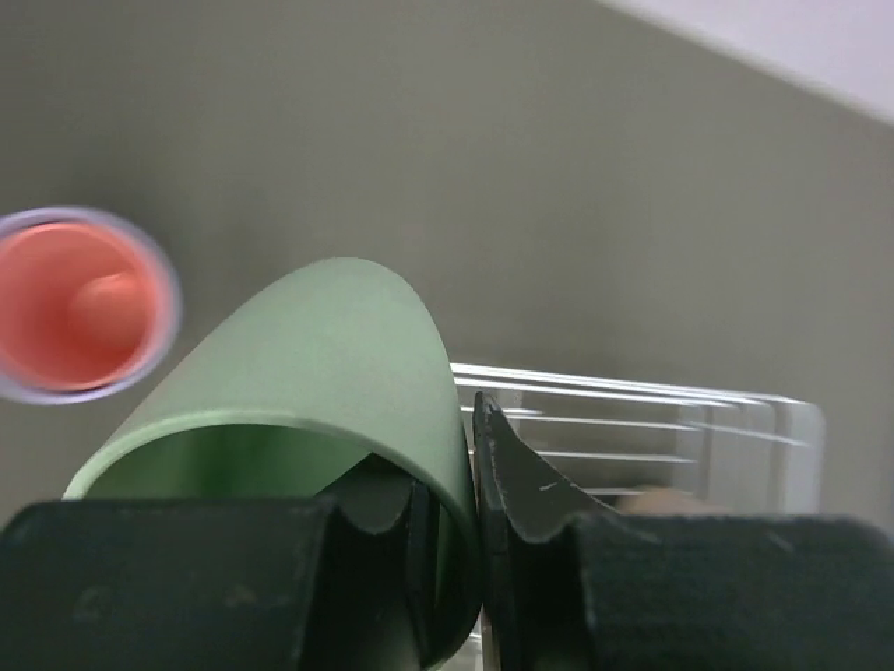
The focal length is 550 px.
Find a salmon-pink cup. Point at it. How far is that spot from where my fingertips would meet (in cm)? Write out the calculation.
Where the fingertips would meet: at (457, 406), depth: about 14.9 cm
Salmon-pink cup: at (88, 287), depth: about 33.3 cm
Forward = object depth - fingertip depth = 33.3 - 14.9 = 18.4 cm
Right of the fingertips: about -22.7 cm
Down from the fingertips: about -4.9 cm
Distance = sqrt(forward^2 + right^2 + down^2) = sqrt(18.4^2 + (-22.7)^2 + (-4.9)^2) = 29.6 cm
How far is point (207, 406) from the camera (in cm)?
8.3
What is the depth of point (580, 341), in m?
0.47
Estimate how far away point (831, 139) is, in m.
0.56
